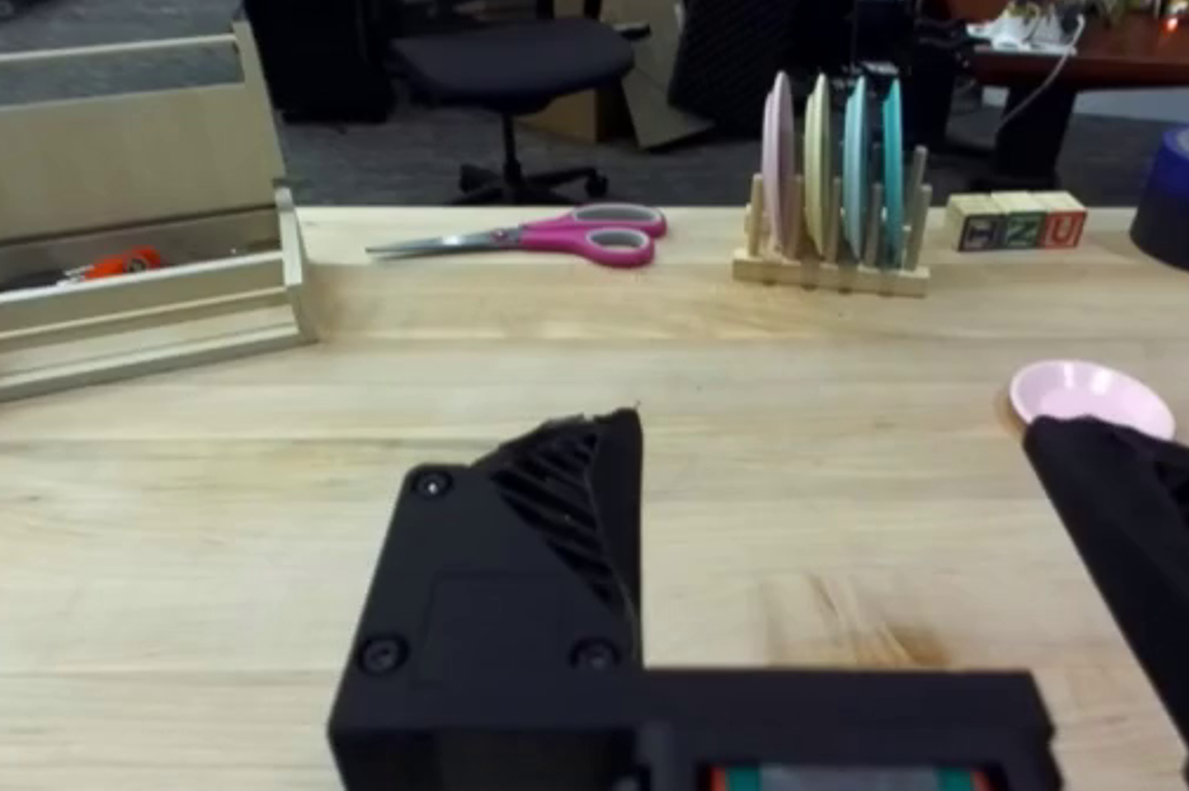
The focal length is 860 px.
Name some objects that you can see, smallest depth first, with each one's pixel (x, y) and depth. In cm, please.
pink plate: [1063, 389]; 47.0 cm
light blue plate: [855, 144]; 50.3 cm
yellow plate: [818, 165]; 50.9 cm
pink plate: [778, 125]; 51.2 cm
orange tool: [140, 257]; 51.9 cm
light blue plate: [891, 248]; 54.3 cm
wooden letter block: [985, 231]; 59.7 cm
wooden letter block: [1020, 231]; 60.0 cm
pink scissors: [608, 234]; 60.2 cm
wooden letter block: [1063, 229]; 60.3 cm

